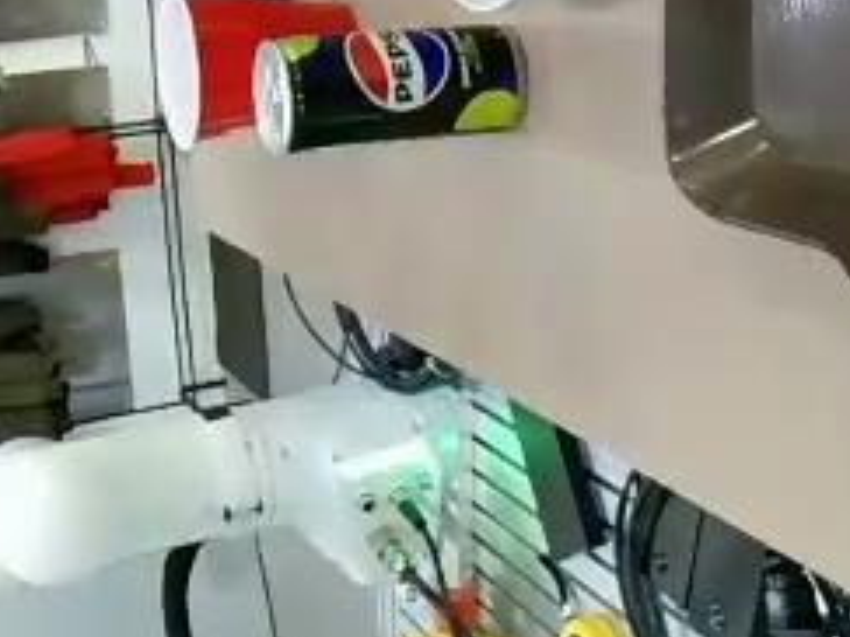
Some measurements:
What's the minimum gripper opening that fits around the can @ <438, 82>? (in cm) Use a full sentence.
The can @ <438, 82> measures 5 cm across.
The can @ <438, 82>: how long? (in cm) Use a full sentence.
The overall length of the can @ <438, 82> works out to 12 cm.
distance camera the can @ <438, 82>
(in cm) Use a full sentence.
Along the camera's viewing axis, the can @ <438, 82> is 54 cm out.
